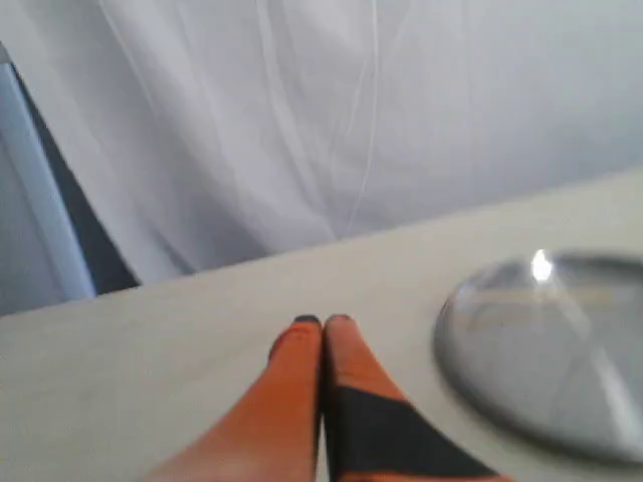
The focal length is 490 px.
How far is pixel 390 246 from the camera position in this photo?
662 mm

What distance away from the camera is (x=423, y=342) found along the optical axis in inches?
18.27

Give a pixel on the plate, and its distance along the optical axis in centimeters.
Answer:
(542,372), 40.4 centimeters

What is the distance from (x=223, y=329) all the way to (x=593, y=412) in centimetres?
35.1

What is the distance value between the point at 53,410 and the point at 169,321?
147 mm

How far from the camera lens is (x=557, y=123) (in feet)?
2.691

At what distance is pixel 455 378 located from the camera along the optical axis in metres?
0.414

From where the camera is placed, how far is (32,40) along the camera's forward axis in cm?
70.2

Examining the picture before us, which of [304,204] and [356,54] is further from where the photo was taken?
[304,204]

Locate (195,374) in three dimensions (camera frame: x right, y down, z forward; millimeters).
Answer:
(-119, 149, 476)

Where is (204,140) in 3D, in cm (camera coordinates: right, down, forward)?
(-17.6, -12.0, 75.2)

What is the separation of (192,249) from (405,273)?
40.1cm

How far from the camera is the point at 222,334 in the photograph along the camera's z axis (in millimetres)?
531

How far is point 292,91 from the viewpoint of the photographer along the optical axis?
745mm

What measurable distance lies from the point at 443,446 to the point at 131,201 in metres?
0.809

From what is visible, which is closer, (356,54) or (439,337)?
(439,337)

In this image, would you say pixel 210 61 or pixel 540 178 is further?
pixel 540 178

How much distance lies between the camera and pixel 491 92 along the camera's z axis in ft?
2.575
